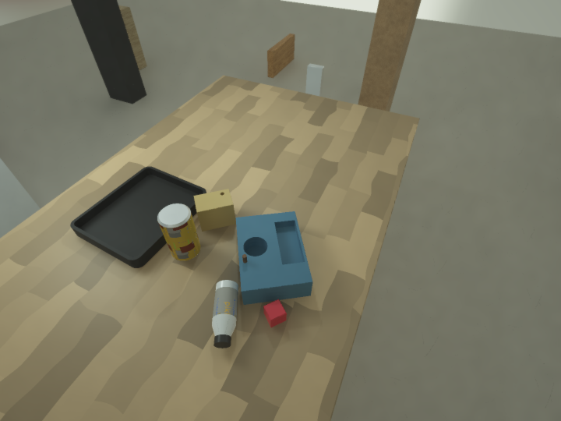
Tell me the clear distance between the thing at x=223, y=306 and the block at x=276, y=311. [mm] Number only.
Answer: 51
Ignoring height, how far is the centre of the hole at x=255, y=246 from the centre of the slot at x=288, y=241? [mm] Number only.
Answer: 72
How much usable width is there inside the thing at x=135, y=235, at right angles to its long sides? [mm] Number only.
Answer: 200
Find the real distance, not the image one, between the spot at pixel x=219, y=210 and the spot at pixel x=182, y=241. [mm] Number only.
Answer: 117
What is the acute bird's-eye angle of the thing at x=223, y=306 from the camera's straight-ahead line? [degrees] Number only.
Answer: 3
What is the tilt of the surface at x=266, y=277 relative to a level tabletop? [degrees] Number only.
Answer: 0
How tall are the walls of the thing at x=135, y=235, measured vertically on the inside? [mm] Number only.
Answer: 23
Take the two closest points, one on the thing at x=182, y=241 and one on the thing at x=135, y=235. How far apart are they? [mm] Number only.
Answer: 20
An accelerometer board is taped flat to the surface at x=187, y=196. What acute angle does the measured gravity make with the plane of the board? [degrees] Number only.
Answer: 90
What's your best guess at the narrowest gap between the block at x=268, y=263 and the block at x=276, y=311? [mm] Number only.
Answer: 14
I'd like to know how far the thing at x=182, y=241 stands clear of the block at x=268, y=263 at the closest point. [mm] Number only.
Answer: 86
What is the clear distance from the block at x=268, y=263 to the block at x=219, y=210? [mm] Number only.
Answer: 28
